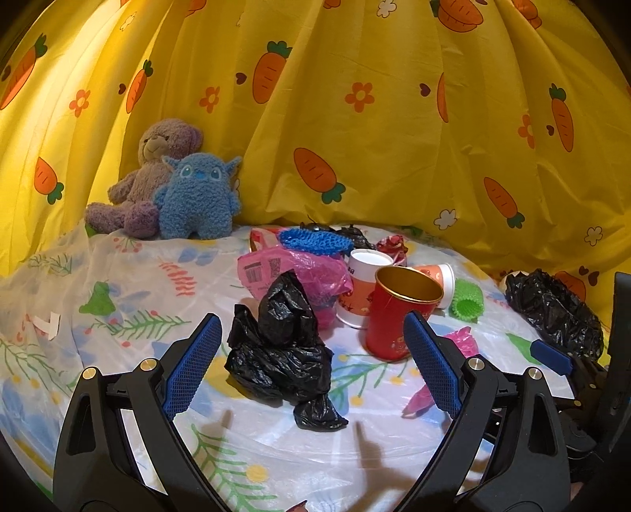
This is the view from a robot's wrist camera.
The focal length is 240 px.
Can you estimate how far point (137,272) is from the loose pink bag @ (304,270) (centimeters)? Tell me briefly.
Somewhere around 29.2 centimeters.

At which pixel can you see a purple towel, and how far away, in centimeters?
I'd need a view that shows the purple towel, and this one doesn't.

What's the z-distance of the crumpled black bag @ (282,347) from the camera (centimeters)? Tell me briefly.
17.0 centimeters from the camera.

